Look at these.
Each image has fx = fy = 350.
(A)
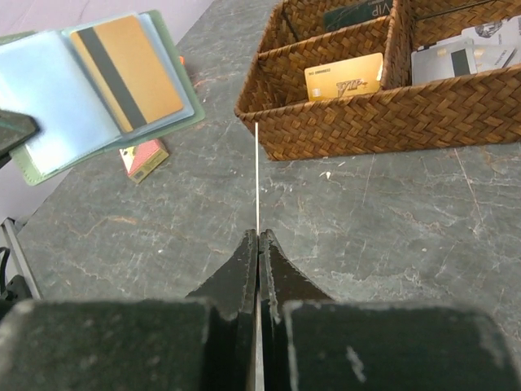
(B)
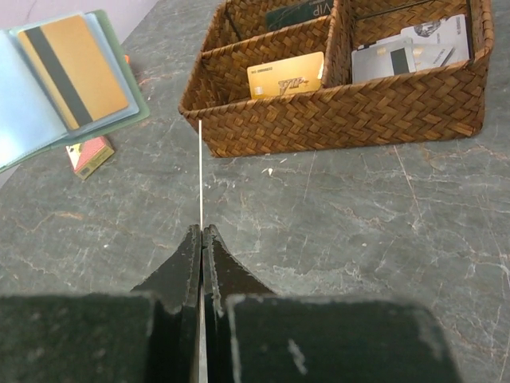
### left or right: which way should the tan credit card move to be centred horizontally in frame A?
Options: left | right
right

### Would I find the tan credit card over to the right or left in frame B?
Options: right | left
left

